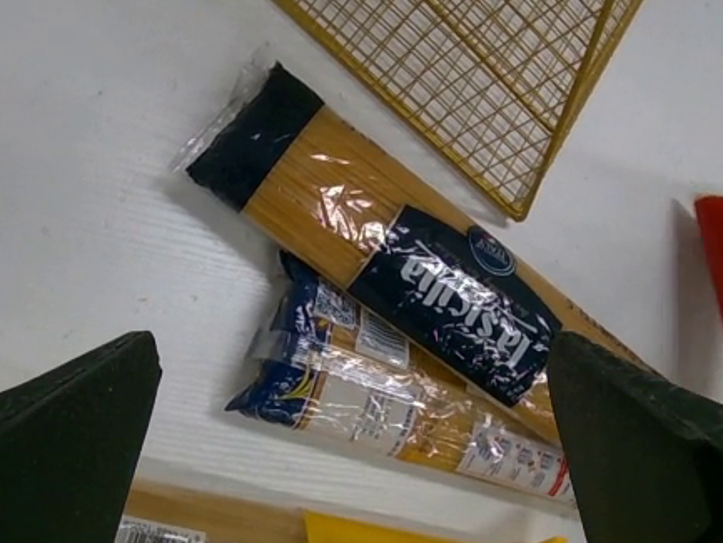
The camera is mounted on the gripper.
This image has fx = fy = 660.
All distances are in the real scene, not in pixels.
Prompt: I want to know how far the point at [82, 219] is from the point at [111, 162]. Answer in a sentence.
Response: Going straight from the point at [82, 219] to the point at [111, 162] covers 29 millimeters.

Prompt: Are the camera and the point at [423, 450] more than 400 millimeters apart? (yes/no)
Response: No

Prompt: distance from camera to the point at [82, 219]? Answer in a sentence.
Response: The range from the camera to the point at [82, 219] is 289 millimeters.

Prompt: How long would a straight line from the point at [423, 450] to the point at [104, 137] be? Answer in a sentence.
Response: The point at [104, 137] lies at a distance from the point at [423, 450] of about 210 millimeters.

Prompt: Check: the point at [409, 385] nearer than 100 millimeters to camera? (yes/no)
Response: No

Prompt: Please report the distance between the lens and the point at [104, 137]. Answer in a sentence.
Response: The point at [104, 137] sits 299 millimeters from the camera.

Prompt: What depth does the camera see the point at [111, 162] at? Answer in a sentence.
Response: The distance between the lens and the point at [111, 162] is 298 millimeters.

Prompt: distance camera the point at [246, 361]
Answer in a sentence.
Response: From the lens, the point at [246, 361] is about 310 millimeters away.

